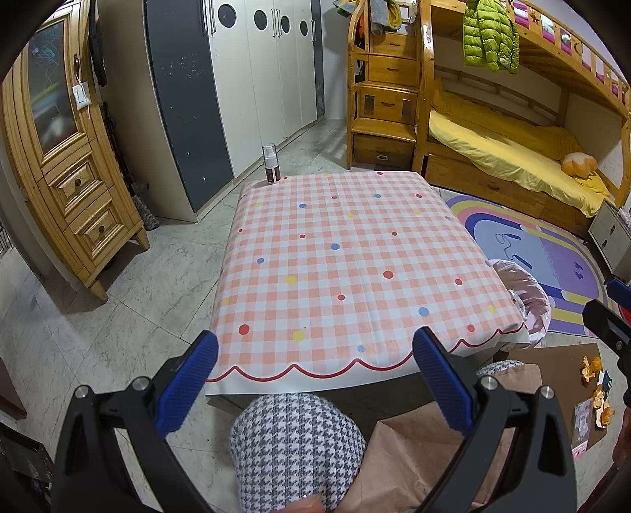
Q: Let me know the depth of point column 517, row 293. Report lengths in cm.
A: Point column 517, row 293 sits about 53.8cm away.
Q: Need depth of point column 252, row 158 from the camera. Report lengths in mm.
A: About 1492mm.
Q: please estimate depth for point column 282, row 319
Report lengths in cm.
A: That's 30.3cm.
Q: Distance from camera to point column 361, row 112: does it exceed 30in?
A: Yes
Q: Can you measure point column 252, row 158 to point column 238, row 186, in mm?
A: Around 250mm, point to point.
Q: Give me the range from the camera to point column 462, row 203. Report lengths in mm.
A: Looks like 1219mm.
